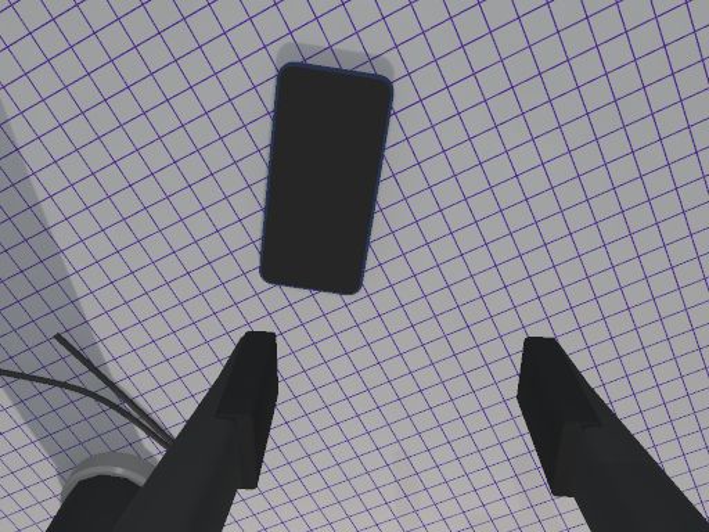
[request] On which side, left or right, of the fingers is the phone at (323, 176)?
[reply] left
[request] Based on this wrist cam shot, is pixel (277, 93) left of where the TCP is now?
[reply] yes
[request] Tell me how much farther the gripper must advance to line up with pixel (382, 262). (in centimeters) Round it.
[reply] 26 centimeters
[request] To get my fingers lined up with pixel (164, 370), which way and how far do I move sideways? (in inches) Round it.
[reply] 6 inches to the left
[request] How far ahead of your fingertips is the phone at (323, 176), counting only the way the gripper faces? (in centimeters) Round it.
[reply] 25 centimeters
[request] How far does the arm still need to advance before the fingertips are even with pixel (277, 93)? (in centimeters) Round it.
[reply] 25 centimeters
